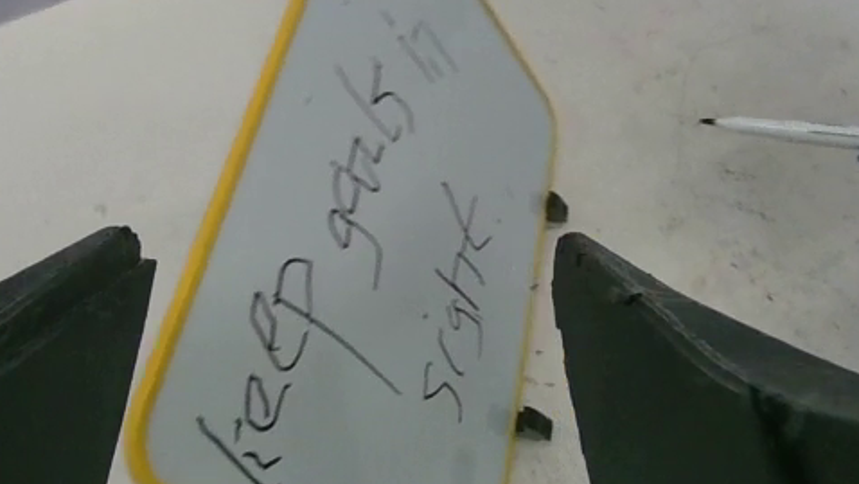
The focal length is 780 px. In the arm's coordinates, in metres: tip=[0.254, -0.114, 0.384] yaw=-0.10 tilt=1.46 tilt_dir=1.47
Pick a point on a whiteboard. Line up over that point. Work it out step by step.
Whiteboard: pixel (320, 427)
Going straight down, the gripper lands at: (359, 479)
Error right in the image ≈ -0.017 m
Error up in the image ≈ 0.015 m
Image right, in the arm's axes = (cos(yaw), sin(yaw)) = (cos(-0.10), sin(-0.10)) = (0.995, -0.100)
Image up, in the arm's axes = (-sin(yaw), cos(yaw)) = (0.100, 0.995)
Move = error right × image right + error up × image up = -0.017 × (0.995, -0.100) + 0.015 × (0.100, 0.995) = (-0.015, 0.017) m
Goal = tip + move = (0.254, -0.114) + (-0.015, 0.017) = (0.239, -0.097) m
Length of the move = √((-0.015)² + 0.017²) = 0.023 m
Lined up already (within 0.02 m)? 0.023 ≥ 0.02, so no
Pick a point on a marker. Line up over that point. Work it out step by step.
Marker: pixel (797, 130)
Going straight down, the gripper lands at: (359, 479)
Error right in the image ≈ 0.198 m
Error up in the image ≈ 0.138 m
Image right, in the arm's axes = (cos(yaw), sin(yaw)) = (cos(-0.10), sin(-0.10)) = (0.995, -0.100)
Image up, in the arm's axes = (-sin(yaw), cos(yaw)) = (0.100, 0.995)
Move = error right × image right + error up × image up = 0.198 × (0.995, -0.100) + 0.138 × (0.100, 0.995) = (0.211, 0.118) m
Goal = tip + move = (0.254, -0.114) + (0.211, 0.118) = (0.465, 0.004) m
Length of the move = √(0.211² + 0.118²) = 0.242 m
Lined up already (within 0.02 m)? 0.242 ≥ 0.02, so no
